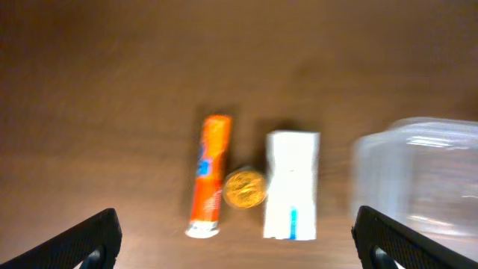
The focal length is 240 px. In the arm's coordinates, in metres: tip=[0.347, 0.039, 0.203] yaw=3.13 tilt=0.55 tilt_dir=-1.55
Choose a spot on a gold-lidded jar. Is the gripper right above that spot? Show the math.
Gold-lidded jar: pixel (244, 193)
Spot straight below the gripper: (242, 181)
Error right in the image ≈ 0.003 m
Error up in the image ≈ -0.013 m
Image right, in the arm's axes = (cos(yaw), sin(yaw)) = (cos(3.13), sin(3.13)) = (-1.000, 0.012)
Image up, in the arm's axes = (-sin(yaw), cos(yaw)) = (-0.012, -1.000)
Move = error right × image right + error up × image up = 0.003 × (-1.000, 0.012) + (-0.013) × (-0.012, -1.000) = (-0.003, 0.013) m
Goal = tip + move = (0.347, 0.039) + (-0.003, 0.013) = (0.344, 0.052) m
Length of the move = √((-0.003)² + 0.013²) = 0.013 m
Lined up (within 0.02 m)? 0.013 < 0.02, so yes
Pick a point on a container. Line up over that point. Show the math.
Container: pixel (415, 160)
Spot straight below the gripper: (242, 181)
Error right in the image ≈ 0.223 m
Error up in the image ≈ 0.025 m
Image right, in the arm's axes = (cos(yaw), sin(yaw)) = (cos(3.13), sin(3.13)) = (-1.000, 0.012)
Image up, in the arm's axes = (-sin(yaw), cos(yaw)) = (-0.012, -1.000)
Move = error right × image right + error up × image up = 0.223 × (-1.000, 0.012) + 0.025 × (-0.012, -1.000) = (-0.223, -0.022) m
Goal = tip + move = (0.347, 0.039) + (-0.223, -0.022) = (0.124, 0.017) m
Length of the move = √((-0.223)² + (-0.022)²) = 0.224 m
Already lined up (within 0.02 m)? 0.224 ≥ 0.02, so no
